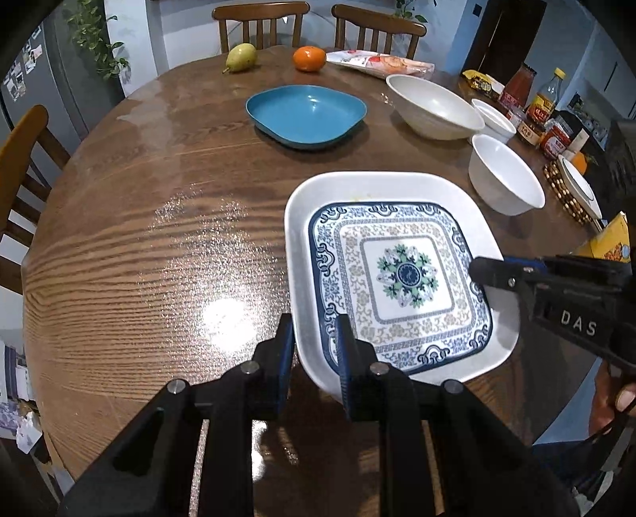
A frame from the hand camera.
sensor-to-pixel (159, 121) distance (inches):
10
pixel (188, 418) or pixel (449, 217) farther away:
pixel (449, 217)
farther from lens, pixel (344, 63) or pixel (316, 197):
pixel (344, 63)
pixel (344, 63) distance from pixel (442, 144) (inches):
10
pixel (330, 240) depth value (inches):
6
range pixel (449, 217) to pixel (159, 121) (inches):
15
